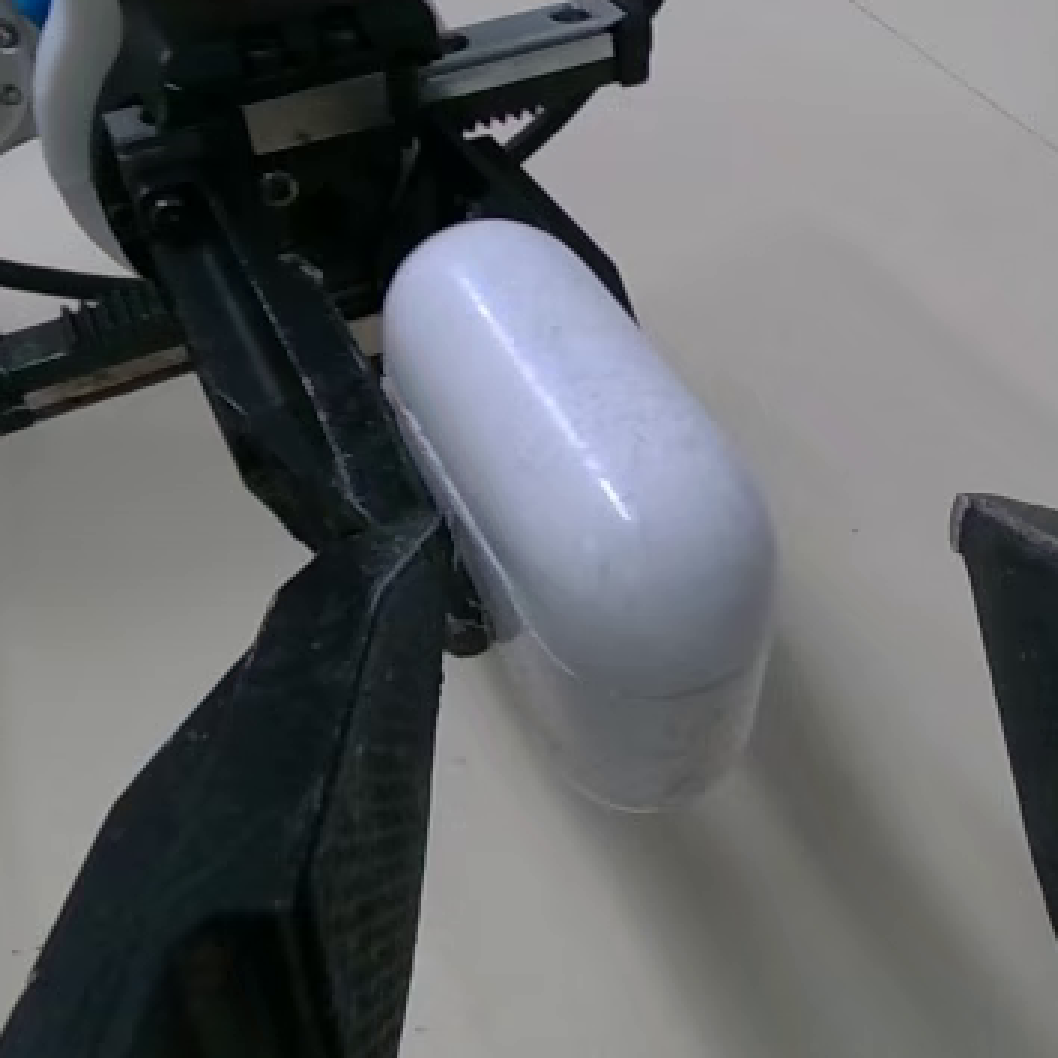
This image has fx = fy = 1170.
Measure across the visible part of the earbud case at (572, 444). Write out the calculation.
Actual span ≈ 5.8 cm
Edges: (478, 219), (713, 778)
Span in pixels = √((713 − 478)² + (778 − 219)²) = 606 px
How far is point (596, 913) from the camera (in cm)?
20.6
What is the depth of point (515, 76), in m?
0.167
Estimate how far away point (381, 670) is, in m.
0.074
